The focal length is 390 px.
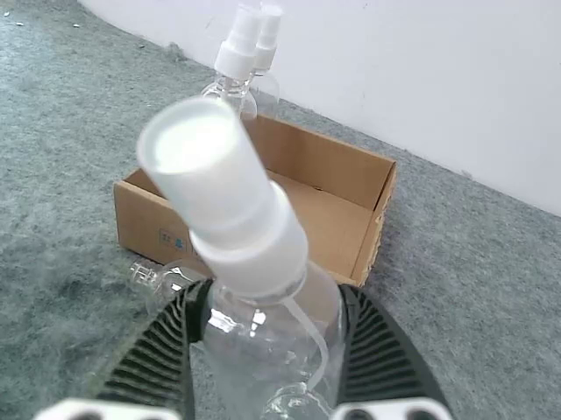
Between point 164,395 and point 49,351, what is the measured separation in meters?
0.163

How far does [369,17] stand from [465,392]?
14.18 inches

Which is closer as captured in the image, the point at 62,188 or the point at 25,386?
the point at 25,386

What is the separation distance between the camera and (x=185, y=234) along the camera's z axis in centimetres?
23.3

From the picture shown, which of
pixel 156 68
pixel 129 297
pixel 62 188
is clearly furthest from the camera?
pixel 156 68

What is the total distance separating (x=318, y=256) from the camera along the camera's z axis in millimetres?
296

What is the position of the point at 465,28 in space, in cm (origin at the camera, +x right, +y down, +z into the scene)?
(16.8, -17.4, 37.8)

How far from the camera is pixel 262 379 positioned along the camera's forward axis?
0.364ft

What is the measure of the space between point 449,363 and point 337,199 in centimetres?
16.2

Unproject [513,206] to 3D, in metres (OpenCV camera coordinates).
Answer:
(0.234, -0.005, 0.413)

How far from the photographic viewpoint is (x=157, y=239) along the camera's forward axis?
0.806ft

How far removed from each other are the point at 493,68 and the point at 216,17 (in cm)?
33.1

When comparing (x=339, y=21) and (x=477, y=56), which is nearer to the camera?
(x=477, y=56)

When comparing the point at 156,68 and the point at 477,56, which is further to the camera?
the point at 156,68

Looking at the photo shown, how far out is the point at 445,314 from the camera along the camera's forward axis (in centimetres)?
28.0

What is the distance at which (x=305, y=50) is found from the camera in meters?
0.467

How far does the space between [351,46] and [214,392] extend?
0.377 m

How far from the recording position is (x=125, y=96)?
0.430m

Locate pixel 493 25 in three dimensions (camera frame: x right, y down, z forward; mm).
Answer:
(189, -171, 366)

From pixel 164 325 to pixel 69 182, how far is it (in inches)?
10.05

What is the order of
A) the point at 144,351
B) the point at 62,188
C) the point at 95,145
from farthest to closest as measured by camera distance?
the point at 95,145 > the point at 62,188 > the point at 144,351

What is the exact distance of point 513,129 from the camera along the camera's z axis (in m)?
0.400

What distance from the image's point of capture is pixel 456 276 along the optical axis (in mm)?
312
